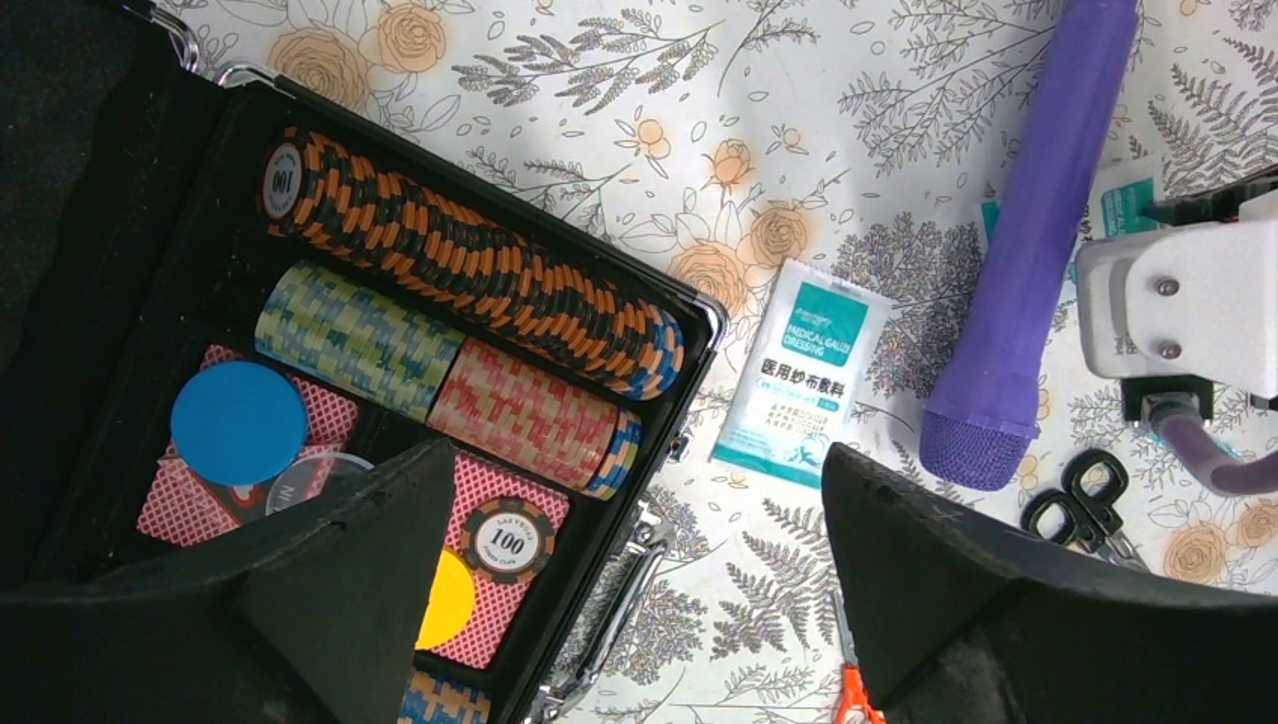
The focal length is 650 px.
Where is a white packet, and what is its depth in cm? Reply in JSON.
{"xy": [828, 317], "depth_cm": 30.4}
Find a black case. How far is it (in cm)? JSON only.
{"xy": [171, 263], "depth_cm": 22.5}
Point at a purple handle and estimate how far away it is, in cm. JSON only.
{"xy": [983, 398], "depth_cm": 28.3}
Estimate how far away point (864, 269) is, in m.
0.306
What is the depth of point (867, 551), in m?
0.116
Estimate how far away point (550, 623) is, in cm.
27.2
